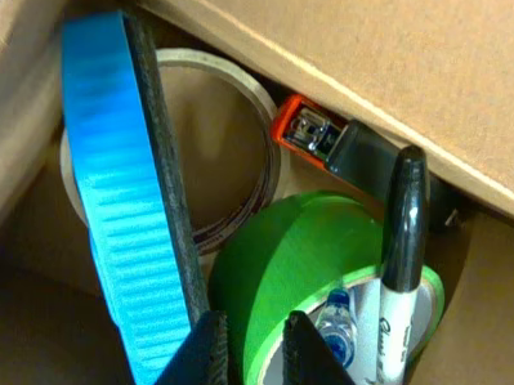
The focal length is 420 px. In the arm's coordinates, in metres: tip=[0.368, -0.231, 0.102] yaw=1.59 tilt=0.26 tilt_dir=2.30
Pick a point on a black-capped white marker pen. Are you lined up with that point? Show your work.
Black-capped white marker pen: pixel (407, 202)
Where the gripper would land: (214, 190)
Error right in the image: about 0.047 m
Error up in the image: about 0.020 m (as if seen from straight overhead; perspective puts the point's pixel below the landing spot)
Image right, in the arm's axes = (cos(yaw), sin(yaw)) = (cos(1.59), sin(1.59)) = (-0.019, 1.000)
Image up, in the arm's axes = (-sin(yaw), cos(yaw)) = (-1.000, -0.019)
Move = error right * image right + error up * image up = 0.047 * (-0.019, 1.000) + 0.020 * (-1.000, -0.019) = (-0.021, 0.047) m
Target = tip + move = (0.368, -0.231) + (-0.021, 0.047) = (0.347, -0.184) m
Distance to move = sqrt((-0.021)^2 + 0.047^2) = 0.051 m
Lined up (within 0.02 m)? 0.051 >= 0.02, so no
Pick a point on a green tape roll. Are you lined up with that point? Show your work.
Green tape roll: pixel (302, 251)
Where the gripper would land: (214, 190)
Error right in the image: about 0.026 m
Error up in the image: about -0.006 m
Image right, in the arm's axes = (cos(yaw), sin(yaw)) = (cos(1.59), sin(1.59)) = (-0.019, 1.000)
Image up, in the arm's axes = (-sin(yaw), cos(yaw)) = (-1.000, -0.019)
Move = error right * image right + error up * image up = 0.026 * (-0.019, 1.000) + (-0.006) * (-1.000, -0.019) = (0.006, 0.026) m
Target = tip + move = (0.368, -0.231) + (0.006, 0.026) = (0.374, -0.205) m
Distance to move = sqrt(0.006^2 + 0.026^2) = 0.027 m
Lined up (within 0.02 m)? 0.027 >= 0.02, so no
